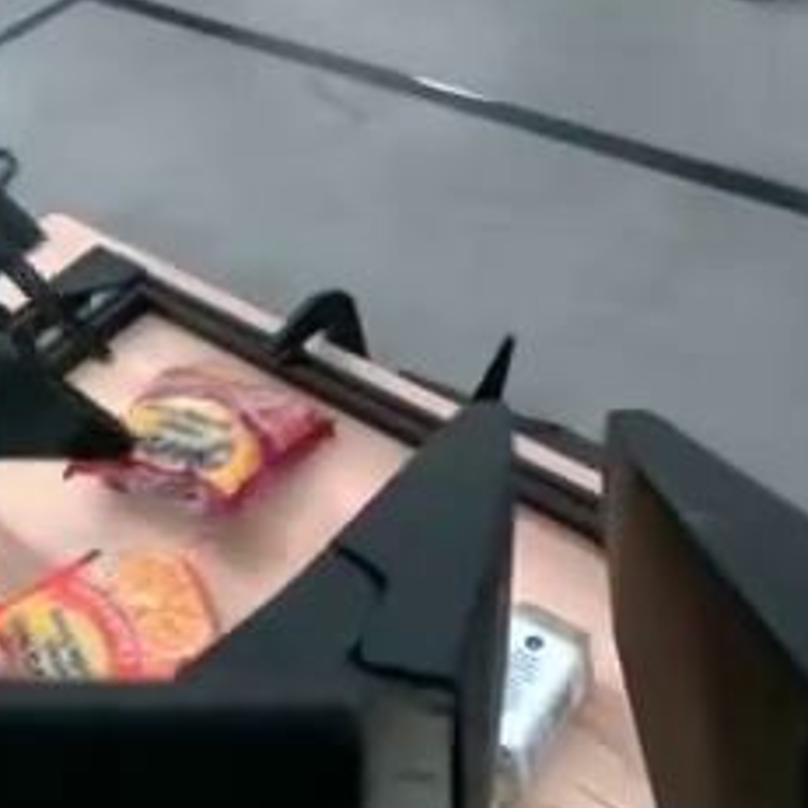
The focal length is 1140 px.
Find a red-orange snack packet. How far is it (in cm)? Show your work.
Pixel: (218, 428)
Endpoints: (187, 502), (220, 377)
Apparent span = √((220 - 187)² + (502 - 377)²) = 129 px
Physical span ≈ 8.6 cm
Depth = focal length · physical span / apparent span = 1140 · 8.6 / 129 = 76.0 cm
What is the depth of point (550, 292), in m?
2.155
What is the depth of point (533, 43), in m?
2.906
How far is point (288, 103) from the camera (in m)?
2.858
